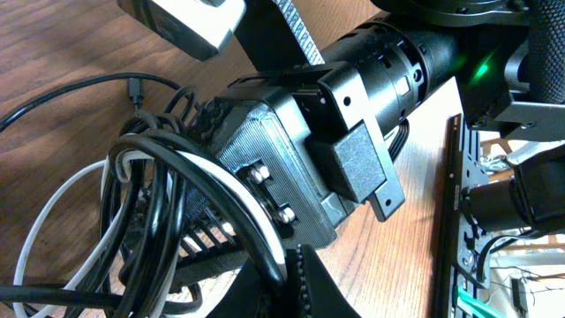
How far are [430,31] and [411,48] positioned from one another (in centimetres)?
1.5

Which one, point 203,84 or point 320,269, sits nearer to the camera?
point 320,269

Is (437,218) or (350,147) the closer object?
(350,147)

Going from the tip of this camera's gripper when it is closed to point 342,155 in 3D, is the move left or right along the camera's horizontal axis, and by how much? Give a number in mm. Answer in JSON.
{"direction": "right", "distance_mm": 22}

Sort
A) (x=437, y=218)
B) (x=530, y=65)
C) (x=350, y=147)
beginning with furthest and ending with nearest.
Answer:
(x=437, y=218)
(x=530, y=65)
(x=350, y=147)

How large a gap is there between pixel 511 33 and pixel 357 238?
229 mm

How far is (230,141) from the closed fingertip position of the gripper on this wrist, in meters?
0.04

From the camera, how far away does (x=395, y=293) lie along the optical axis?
0.31m

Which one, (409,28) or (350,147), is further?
(409,28)

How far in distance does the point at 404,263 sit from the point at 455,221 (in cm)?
10.8

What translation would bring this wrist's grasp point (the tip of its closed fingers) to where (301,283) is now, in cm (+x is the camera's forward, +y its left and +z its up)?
(-2.4, -0.5, 0.3)

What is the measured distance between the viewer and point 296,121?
105mm

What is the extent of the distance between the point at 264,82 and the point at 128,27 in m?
0.20

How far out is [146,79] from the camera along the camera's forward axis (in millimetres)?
242

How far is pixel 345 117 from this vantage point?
0.10 metres

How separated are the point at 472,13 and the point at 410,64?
0.100ft

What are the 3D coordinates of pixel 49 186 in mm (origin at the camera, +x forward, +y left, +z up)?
(182, 150, -18)

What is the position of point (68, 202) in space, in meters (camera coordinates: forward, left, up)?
(0.184, 0.140, -0.028)

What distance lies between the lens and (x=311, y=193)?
0.359 feet

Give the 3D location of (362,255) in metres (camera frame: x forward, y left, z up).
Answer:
(0.303, -0.083, -0.102)

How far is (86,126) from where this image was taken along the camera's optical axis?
20.5 centimetres

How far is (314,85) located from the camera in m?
0.11

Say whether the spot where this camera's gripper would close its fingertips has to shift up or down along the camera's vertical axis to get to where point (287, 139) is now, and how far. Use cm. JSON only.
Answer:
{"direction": "up", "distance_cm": 4.1}

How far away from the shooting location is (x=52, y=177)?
18.4 centimetres

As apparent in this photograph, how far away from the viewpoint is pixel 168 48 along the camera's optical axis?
10.40 inches

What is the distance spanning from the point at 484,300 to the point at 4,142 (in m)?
0.51

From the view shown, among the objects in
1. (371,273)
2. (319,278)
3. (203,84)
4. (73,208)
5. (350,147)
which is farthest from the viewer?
(371,273)
